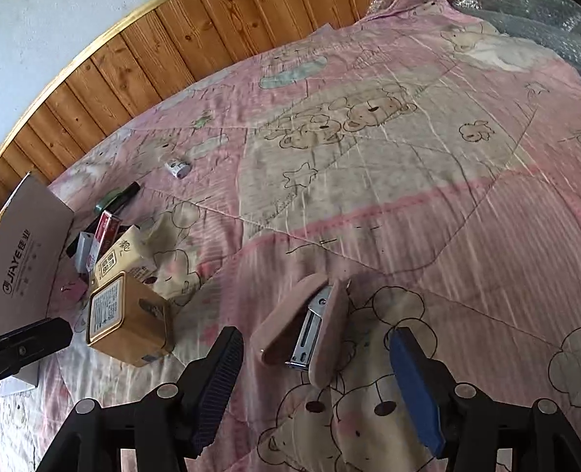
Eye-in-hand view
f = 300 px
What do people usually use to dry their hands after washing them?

A towel

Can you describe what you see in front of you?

I see my dark gripper fingers over a pinkish patterned cloth, with a small pink and dark object between them, a cluster of small items and a white box to the left, and wooden slats behind.

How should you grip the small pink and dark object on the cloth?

Gently, by its sides

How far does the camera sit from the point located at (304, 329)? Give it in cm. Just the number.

14

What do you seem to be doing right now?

I seem to be reaching to pick up a small object from the cloth.

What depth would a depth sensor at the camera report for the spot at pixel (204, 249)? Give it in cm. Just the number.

22

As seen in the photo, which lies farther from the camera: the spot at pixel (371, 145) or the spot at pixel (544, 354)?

spot at pixel (371, 145)

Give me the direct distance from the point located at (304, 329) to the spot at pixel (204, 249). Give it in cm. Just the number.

11

